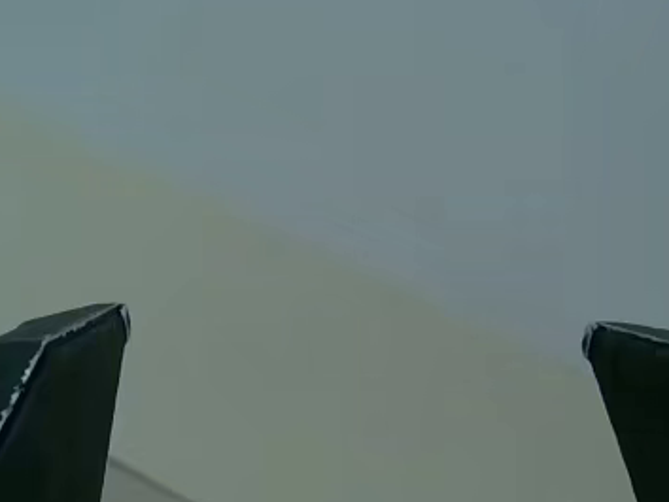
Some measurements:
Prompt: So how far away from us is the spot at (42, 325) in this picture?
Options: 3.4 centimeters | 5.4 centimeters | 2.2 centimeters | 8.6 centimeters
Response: 8.6 centimeters

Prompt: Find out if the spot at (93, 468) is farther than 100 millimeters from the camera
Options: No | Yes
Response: No

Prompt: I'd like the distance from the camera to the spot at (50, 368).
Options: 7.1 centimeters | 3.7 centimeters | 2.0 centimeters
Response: 7.1 centimeters

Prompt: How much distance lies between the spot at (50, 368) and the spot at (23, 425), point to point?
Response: 0.8 centimeters

